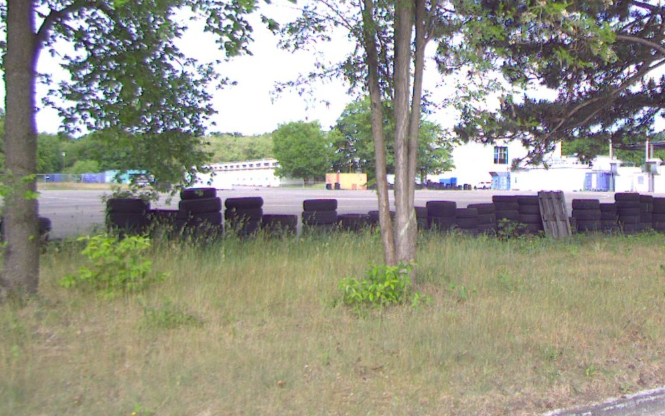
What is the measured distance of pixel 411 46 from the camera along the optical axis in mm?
6884

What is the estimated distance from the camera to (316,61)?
7.83 m

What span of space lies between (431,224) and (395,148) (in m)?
4.38

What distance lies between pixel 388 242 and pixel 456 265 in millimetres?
1776

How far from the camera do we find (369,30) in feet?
22.3

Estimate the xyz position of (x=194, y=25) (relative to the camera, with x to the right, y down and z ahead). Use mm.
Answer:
(-1079, -1403, 5435)

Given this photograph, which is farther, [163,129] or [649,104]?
[649,104]

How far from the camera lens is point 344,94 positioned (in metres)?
8.32

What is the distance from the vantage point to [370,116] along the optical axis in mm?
7235

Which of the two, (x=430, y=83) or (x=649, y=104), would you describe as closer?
(x=430, y=83)

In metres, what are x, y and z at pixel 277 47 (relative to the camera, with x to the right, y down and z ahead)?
(-0.63, -1.82, 7.90)

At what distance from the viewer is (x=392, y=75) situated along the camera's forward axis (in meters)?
6.84

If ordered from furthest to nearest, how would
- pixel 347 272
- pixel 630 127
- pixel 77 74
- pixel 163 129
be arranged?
1. pixel 630 127
2. pixel 163 129
3. pixel 77 74
4. pixel 347 272

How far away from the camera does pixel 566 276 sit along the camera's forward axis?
7.56 meters

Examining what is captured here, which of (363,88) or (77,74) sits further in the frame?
(77,74)

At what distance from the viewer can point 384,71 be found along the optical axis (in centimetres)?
777

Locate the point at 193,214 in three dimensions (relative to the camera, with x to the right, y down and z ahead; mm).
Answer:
(-2195, 92, 11220)

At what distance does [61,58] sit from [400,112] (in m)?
4.32

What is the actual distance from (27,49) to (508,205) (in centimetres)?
1025

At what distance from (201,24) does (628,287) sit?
487 cm

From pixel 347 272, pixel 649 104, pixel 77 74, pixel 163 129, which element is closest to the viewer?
pixel 347 272

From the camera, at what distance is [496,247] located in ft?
34.7

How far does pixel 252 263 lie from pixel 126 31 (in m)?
3.00
